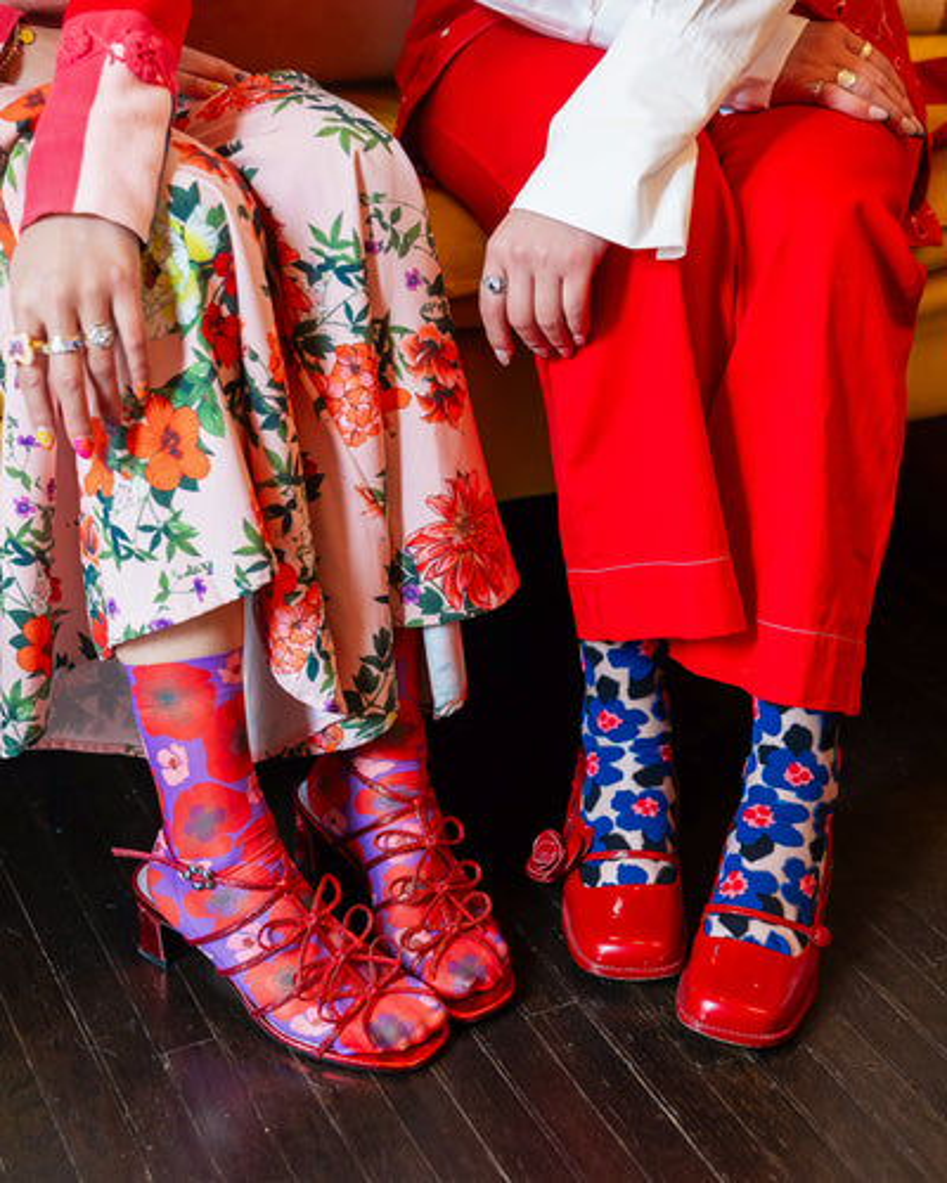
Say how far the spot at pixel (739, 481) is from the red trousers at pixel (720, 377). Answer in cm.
Around 8 cm, point to point.
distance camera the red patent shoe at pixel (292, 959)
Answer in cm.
About 150 cm from the camera.
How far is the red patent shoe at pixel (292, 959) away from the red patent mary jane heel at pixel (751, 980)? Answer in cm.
32 cm or so.
